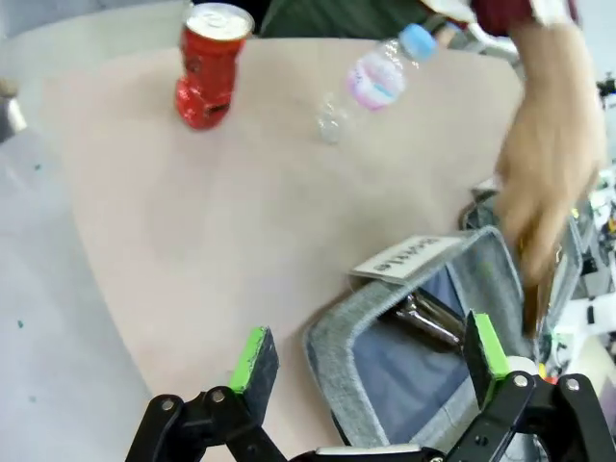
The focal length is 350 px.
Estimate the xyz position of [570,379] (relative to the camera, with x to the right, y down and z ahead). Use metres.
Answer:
(0.084, 0.046, 0.082)

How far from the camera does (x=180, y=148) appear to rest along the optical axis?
1.022ft

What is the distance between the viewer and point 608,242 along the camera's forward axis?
1517 millimetres

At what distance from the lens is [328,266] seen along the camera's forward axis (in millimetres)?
364

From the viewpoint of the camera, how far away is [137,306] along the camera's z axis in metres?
0.26

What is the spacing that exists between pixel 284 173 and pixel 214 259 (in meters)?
0.12

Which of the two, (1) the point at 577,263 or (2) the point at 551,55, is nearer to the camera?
(2) the point at 551,55

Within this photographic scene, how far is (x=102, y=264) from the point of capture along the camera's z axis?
0.833 ft

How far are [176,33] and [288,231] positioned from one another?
1.41m

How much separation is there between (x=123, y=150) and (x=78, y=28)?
1.37 meters

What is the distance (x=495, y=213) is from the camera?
461 millimetres

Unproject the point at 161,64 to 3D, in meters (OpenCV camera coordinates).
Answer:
(-0.157, -0.184, 0.318)

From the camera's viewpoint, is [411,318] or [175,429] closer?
[175,429]

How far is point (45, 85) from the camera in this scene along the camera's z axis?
0.25 metres

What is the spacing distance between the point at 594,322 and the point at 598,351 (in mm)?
362

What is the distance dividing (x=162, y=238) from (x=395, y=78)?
0.26 metres

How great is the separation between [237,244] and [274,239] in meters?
0.04

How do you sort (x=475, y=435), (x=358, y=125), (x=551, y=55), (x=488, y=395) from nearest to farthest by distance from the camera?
(x=475, y=435)
(x=488, y=395)
(x=551, y=55)
(x=358, y=125)

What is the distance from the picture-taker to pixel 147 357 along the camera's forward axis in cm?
25.4

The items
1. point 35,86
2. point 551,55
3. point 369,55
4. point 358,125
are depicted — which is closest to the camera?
point 551,55

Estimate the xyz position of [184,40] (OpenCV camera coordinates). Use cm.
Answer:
(-9.6, -15.1, 22.9)

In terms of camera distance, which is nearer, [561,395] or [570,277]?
[561,395]

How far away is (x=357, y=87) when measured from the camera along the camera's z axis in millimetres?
326
